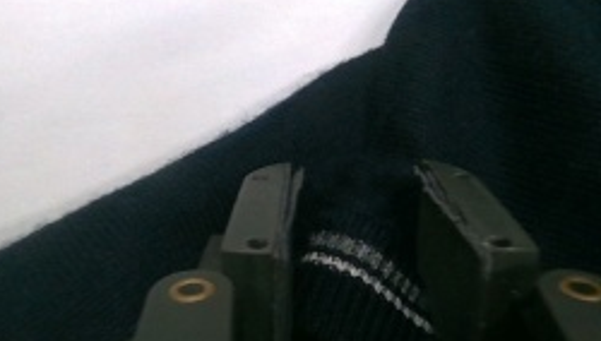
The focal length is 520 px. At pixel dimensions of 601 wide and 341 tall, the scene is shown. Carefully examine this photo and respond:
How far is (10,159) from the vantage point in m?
0.125

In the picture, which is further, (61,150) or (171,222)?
(61,150)

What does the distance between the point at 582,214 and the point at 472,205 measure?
35 mm

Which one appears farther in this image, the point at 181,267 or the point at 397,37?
the point at 397,37

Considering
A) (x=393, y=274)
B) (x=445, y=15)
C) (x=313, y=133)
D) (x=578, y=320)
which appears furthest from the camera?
(x=445, y=15)

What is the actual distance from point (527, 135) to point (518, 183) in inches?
0.47

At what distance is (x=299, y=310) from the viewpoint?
9.0 centimetres

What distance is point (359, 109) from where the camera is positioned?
12.3cm

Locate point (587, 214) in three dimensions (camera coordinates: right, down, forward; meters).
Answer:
(0.058, 0.009, 0.104)

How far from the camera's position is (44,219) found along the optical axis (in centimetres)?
11.9

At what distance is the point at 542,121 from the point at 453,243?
0.053 meters

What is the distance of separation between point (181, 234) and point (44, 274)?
2.4cm

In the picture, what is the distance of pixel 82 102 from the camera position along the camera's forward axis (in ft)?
0.438

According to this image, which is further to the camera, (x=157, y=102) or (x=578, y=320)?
(x=157, y=102)

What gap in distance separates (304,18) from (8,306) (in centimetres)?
10.6

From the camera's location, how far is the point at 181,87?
13.8 cm

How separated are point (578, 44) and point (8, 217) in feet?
0.454

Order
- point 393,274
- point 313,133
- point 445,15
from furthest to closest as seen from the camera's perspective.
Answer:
point 445,15 → point 313,133 → point 393,274

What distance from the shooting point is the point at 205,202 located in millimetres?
100

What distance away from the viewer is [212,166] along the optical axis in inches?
4.13

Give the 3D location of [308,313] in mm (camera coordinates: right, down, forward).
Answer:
(1, 25, 89)

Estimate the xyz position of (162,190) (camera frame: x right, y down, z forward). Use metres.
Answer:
(-0.026, 0.004, 0.099)

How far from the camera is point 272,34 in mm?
149
